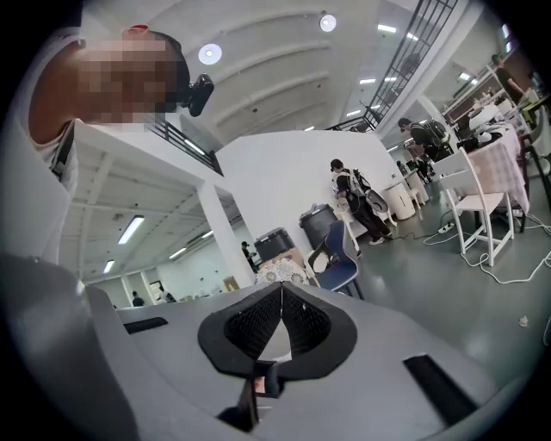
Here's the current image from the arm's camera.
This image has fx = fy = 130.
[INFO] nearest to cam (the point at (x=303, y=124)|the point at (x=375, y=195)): The point at (x=375, y=195).
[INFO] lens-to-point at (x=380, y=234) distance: 1.82 meters.
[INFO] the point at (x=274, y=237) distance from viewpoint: 1.84 meters.
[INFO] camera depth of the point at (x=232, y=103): 3.69 meters.
